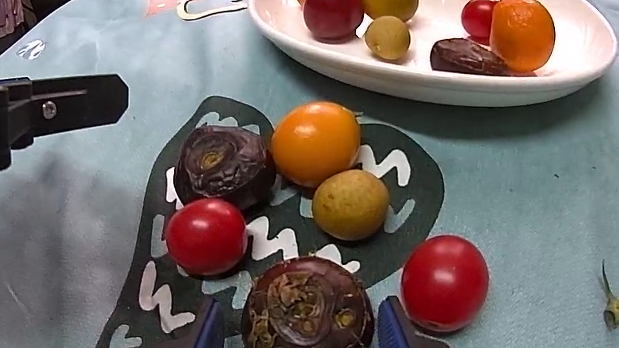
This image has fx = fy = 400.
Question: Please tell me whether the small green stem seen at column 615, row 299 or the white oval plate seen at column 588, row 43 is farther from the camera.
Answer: white oval plate

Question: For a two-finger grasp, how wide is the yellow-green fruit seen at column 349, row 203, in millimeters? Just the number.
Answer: 27

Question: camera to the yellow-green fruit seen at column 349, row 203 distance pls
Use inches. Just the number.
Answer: 5.5

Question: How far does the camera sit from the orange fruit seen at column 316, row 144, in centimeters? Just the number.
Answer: 15.3

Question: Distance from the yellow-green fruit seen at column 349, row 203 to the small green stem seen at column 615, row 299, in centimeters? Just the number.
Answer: 10.9

